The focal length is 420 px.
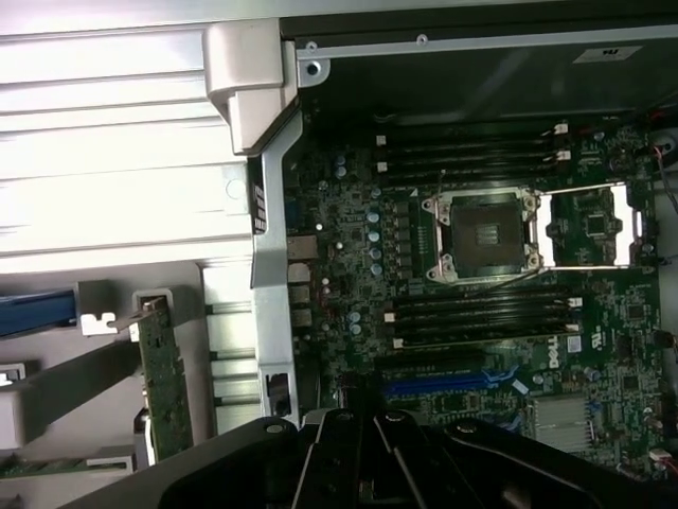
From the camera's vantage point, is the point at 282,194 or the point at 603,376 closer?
the point at 282,194

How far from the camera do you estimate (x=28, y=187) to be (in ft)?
1.15

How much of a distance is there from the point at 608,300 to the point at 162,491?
0.37 m

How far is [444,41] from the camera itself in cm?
18.6

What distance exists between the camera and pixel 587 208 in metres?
0.34

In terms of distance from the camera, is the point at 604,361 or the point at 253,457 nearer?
the point at 253,457

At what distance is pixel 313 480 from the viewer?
76mm

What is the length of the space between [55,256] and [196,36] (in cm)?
22.2

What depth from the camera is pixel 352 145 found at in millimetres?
334

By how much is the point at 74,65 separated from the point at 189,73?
0.10 meters

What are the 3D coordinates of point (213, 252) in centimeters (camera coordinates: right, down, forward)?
(-10.6, -0.6, 35.5)

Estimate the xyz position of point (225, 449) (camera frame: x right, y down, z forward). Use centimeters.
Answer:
(-2.4, 4.1, 9.0)

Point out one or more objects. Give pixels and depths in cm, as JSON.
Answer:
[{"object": "black tower computer case", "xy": [477, 86], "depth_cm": 26.5}, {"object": "dark green motherboard", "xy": [350, 244], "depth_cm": 33.6}]

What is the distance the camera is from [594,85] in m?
0.28

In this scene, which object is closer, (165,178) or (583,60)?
(583,60)

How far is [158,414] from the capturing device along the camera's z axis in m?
0.28

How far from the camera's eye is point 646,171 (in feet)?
1.12

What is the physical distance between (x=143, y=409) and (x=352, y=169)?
9.23 inches
